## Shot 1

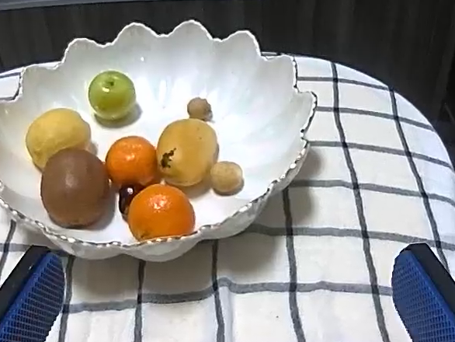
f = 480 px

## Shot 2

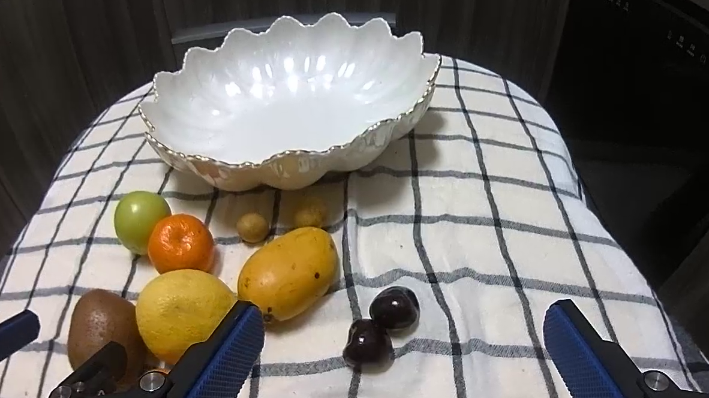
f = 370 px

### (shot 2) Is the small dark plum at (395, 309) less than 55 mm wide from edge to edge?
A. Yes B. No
A

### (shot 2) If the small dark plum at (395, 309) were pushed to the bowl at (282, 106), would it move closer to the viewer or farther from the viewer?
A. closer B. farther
B

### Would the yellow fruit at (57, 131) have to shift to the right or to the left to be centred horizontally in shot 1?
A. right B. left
A

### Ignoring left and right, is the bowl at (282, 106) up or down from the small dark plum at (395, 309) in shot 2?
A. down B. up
B

